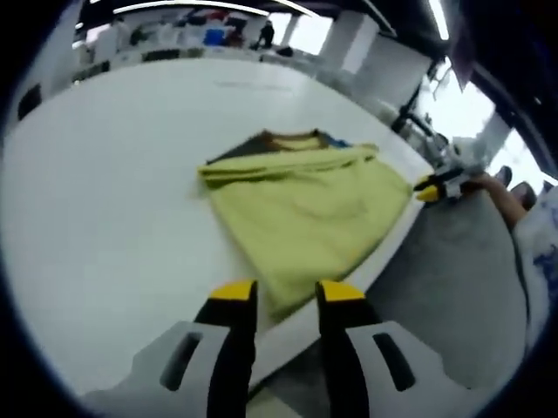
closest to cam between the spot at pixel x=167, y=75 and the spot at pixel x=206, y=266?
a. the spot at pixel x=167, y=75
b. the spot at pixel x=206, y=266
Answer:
b
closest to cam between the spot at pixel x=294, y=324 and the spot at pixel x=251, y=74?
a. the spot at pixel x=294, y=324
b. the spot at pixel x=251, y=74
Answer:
a
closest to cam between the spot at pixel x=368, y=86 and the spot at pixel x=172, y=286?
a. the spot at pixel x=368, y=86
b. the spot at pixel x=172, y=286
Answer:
b
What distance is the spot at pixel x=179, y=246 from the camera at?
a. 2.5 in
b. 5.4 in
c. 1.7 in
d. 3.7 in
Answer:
b
